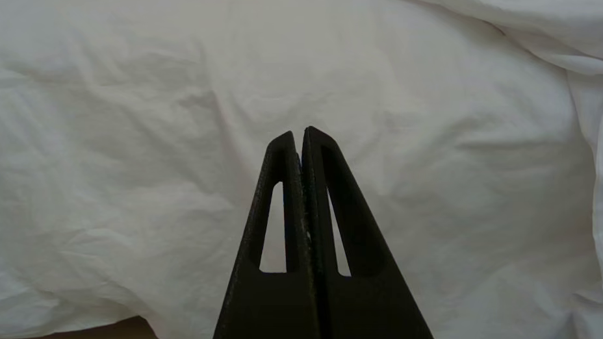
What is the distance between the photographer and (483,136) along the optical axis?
0.412 meters

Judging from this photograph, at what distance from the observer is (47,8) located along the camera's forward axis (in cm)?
43.1

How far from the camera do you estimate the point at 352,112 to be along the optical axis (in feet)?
1.353

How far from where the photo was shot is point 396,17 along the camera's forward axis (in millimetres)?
438

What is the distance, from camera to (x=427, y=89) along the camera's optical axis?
414 mm

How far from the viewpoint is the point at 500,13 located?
39.2cm

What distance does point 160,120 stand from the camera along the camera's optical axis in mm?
416

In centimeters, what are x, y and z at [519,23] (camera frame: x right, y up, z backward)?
(19.2, 13.1, -39.1)

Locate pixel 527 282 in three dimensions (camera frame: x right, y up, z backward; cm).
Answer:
(23.8, -12.0, -46.9)

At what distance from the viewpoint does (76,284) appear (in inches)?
17.35

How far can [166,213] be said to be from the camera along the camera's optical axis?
1.438 feet

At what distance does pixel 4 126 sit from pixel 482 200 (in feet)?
1.646

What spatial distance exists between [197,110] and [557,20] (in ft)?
1.086

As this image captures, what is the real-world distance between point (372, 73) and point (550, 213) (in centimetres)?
23.3

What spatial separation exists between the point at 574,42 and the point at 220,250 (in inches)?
15.02

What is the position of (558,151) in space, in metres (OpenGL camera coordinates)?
(0.236, 0.017, -0.411)

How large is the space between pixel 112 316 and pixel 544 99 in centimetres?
51.8

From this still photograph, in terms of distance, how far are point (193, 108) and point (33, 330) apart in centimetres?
35.1
